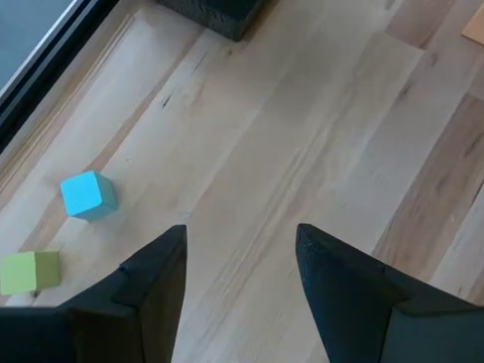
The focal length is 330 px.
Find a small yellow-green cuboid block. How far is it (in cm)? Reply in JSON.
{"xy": [30, 273], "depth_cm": 24.6}
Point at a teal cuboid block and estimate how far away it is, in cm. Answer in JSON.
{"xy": [87, 190], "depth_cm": 25.4}
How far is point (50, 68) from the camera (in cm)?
30.3
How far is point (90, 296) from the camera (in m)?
0.061
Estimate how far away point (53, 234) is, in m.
0.280
